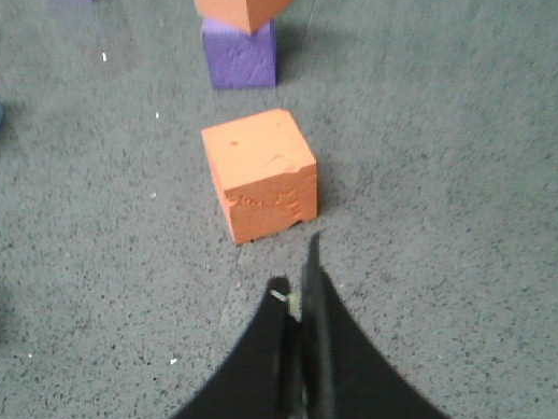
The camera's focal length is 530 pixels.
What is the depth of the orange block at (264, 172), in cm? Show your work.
Real span ≈ 8.2 cm
Endpoints: (247, 117), (283, 229)
Span in pixels = sqrt((283 - 247)^2 + (229 - 117)^2) = 118 px
Depth = focal length * real span / span in pixels = 530 * 8.2 / 118 = 36.8 cm
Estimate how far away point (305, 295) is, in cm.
10.2
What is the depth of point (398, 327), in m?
0.323
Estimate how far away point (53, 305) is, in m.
0.346
